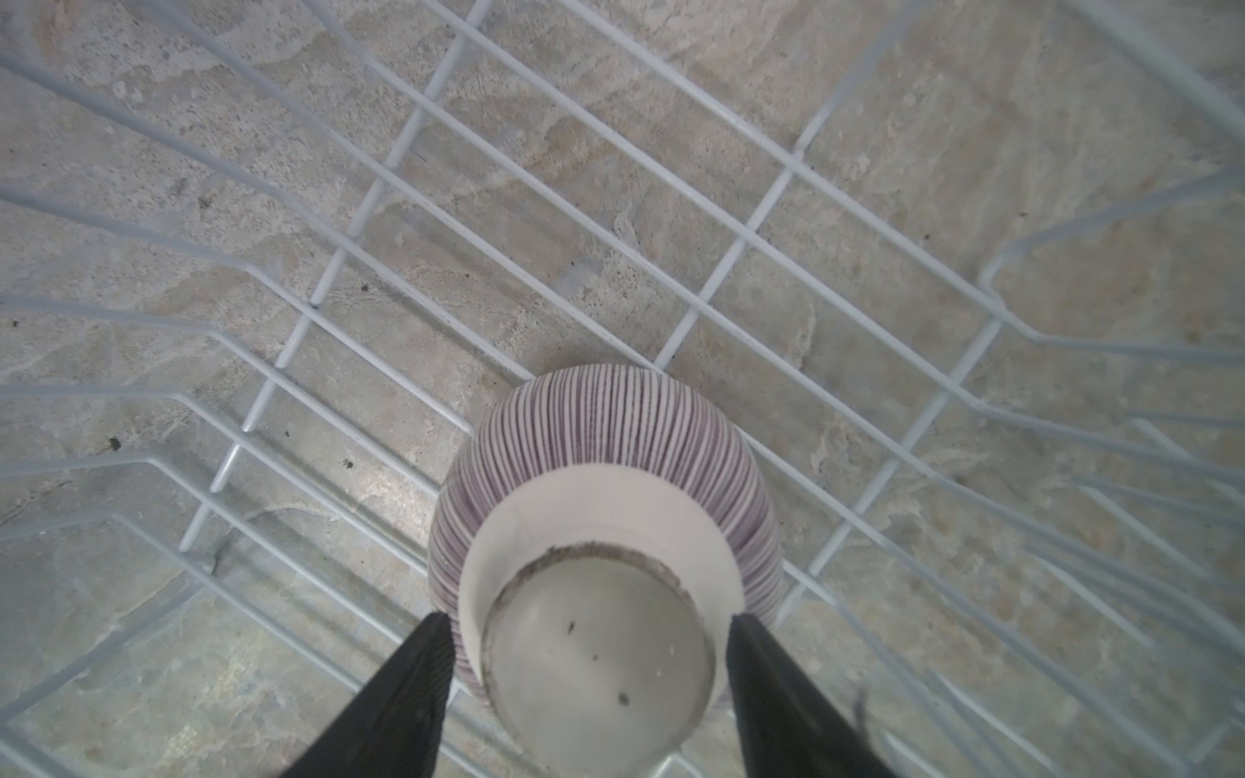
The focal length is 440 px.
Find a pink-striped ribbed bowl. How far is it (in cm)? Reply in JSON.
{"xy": [603, 546], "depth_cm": 8.9}
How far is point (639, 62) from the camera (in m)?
0.16
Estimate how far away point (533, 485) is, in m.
0.10
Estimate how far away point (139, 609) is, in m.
0.19
